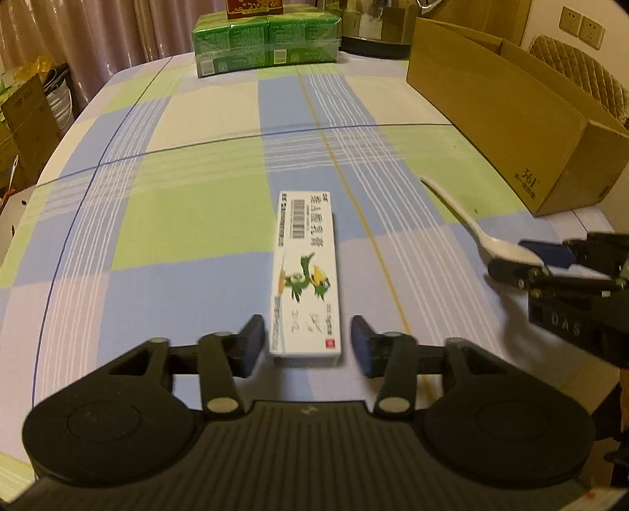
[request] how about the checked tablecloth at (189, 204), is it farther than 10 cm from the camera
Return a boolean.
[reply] true
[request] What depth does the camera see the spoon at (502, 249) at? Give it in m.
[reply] approximately 0.200 m
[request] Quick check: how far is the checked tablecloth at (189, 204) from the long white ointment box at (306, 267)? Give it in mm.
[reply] approximately 144 mm
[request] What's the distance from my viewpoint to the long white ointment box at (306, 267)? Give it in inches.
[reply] approximately 6.8 in
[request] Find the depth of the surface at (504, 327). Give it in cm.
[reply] approximately 18.1 cm
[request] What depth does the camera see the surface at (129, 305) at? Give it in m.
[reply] approximately 0.189 m
